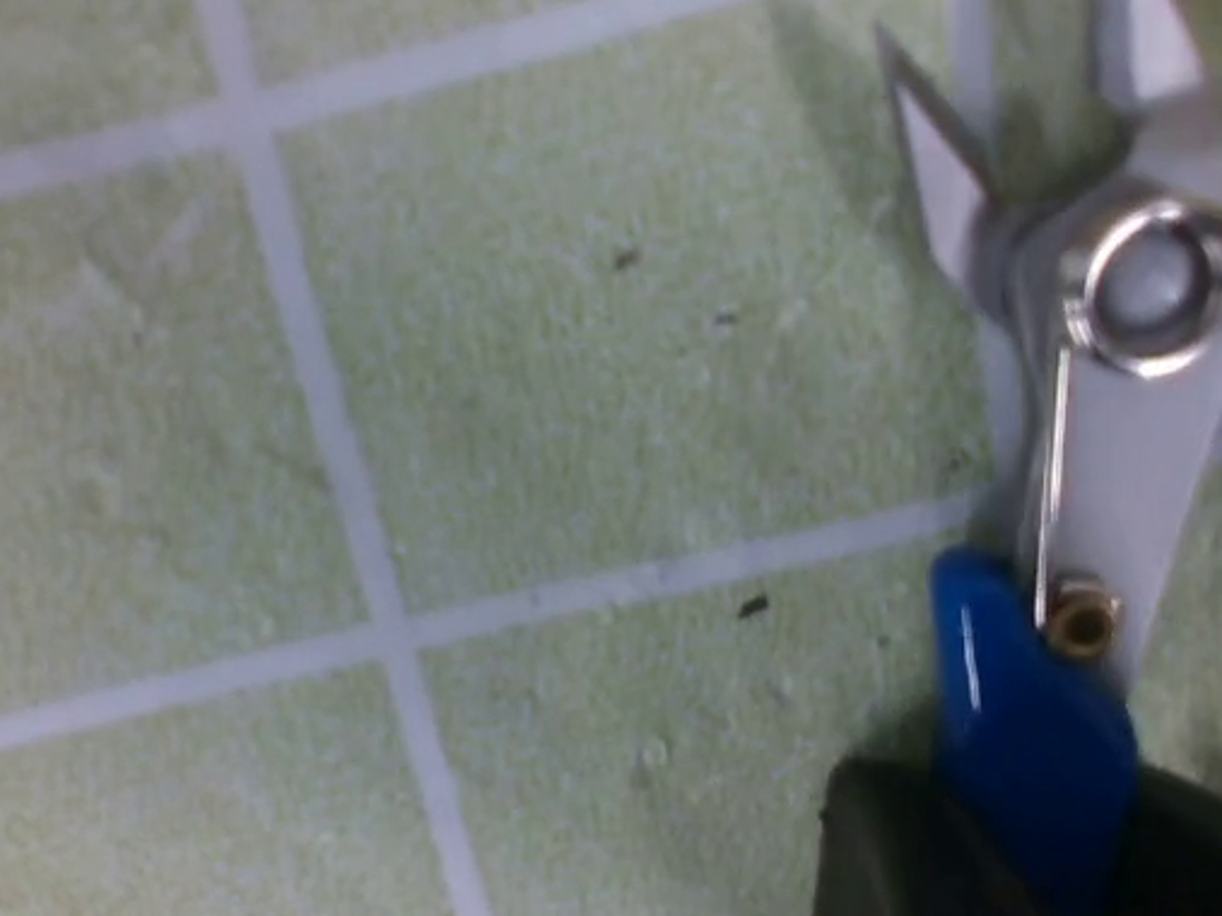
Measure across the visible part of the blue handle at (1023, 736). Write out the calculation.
True size ≈ 1.3 cm
Edges: (957, 790), (1100, 675)
Apparent size = √((1100 - 957)² + (790 - 675)²) = 184 px
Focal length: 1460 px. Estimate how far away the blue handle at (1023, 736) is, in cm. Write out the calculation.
Distance = focal length · true size / apparent size = 1460 · 1.3 / 184 = 10.3 cm
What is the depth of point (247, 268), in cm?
10.4
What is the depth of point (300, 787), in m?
0.119
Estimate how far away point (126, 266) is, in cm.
10.4
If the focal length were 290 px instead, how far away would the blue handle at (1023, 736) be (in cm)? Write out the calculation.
Distance = focal length · true size / apparent size = 290 · 1.3 / 184 = 2.0 cm
